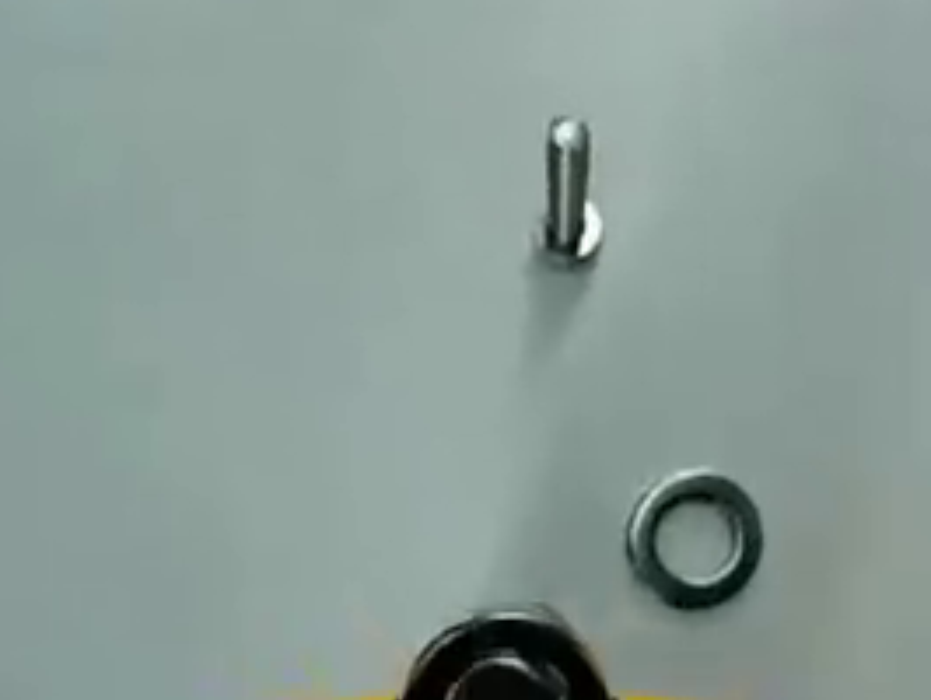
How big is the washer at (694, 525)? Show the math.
Real size ≈ 3.6 cm
Edges: (694, 470), (694, 607)
Size in the image = 607 - 470 = 137 px
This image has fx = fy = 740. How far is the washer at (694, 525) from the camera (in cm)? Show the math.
Depth = focal length * real size / size in the image = 740 * 3.6 / 137 = 19.4 cm
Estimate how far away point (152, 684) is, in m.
0.190
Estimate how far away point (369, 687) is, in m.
0.186
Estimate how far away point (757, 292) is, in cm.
20.4
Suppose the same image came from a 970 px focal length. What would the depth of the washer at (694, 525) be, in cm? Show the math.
Depth = focal length * real size / size in the image = 970 * 3.6 / 137 = 25.5 cm
